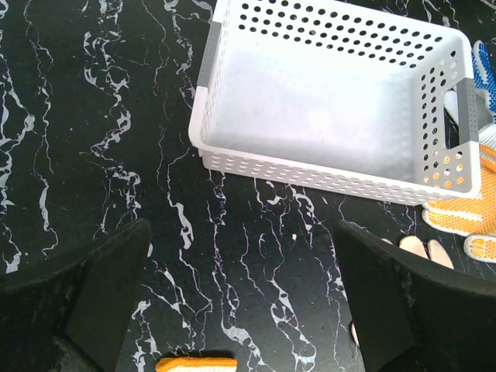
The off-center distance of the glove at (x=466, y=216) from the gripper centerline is 28 cm to the right.
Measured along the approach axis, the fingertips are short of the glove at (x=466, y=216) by 14 cm.
